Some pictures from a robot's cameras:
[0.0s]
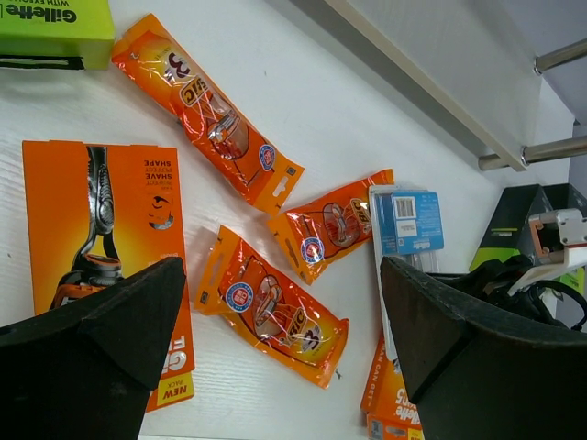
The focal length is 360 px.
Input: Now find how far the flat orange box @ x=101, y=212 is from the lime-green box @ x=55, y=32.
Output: around 11.3 cm
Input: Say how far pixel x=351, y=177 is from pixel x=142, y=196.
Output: around 23.5 cm
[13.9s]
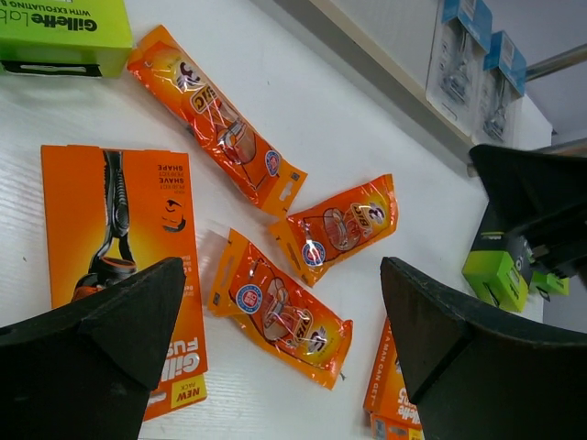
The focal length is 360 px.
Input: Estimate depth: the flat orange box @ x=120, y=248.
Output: around 25.1 cm
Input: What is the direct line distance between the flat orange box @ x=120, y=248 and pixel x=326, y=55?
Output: around 31.6 cm
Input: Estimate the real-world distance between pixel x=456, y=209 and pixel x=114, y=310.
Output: around 55.6 cm
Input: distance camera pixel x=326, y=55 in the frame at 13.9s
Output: around 41.9 cm
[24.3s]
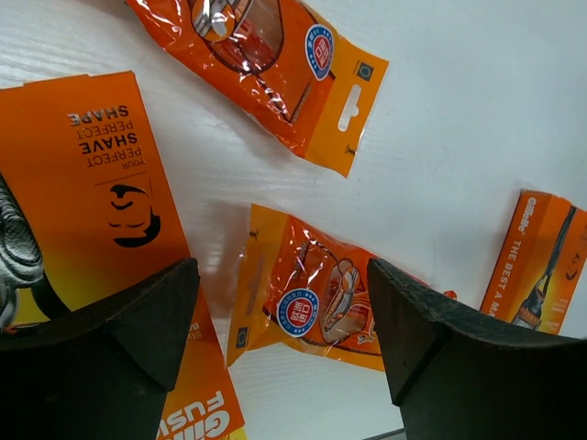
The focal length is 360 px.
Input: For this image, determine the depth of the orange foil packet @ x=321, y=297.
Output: around 19.7 cm
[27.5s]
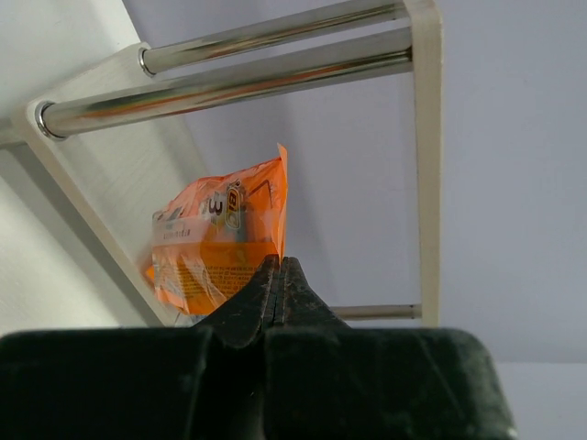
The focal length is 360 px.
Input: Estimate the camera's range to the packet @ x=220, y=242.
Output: around 17.1 cm
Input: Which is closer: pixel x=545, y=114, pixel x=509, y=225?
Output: pixel x=545, y=114
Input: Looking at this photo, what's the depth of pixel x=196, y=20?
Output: around 47.6 cm
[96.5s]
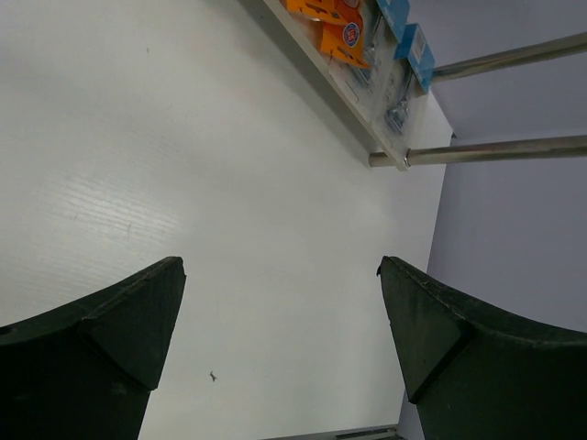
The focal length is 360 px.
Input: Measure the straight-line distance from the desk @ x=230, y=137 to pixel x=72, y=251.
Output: around 18.7 cm
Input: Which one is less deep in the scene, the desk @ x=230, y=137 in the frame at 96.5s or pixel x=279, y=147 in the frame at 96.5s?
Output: the desk @ x=230, y=137 in the frame at 96.5s
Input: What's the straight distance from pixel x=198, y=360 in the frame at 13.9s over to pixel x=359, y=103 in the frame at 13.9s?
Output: around 34.2 cm
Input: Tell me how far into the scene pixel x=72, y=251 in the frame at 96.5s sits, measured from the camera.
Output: around 27.2 cm
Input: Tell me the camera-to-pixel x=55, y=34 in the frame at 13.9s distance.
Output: around 21.5 cm
